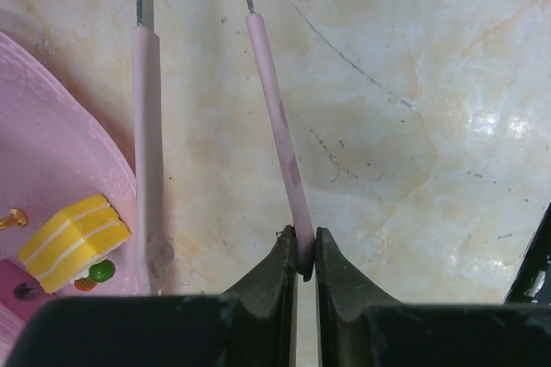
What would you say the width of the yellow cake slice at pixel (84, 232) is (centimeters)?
Looks like 3.3 centimeters.
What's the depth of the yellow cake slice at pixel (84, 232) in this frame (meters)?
I'd say 0.189 meters.
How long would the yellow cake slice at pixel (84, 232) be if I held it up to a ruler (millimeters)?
It comes to about 64 millimeters.
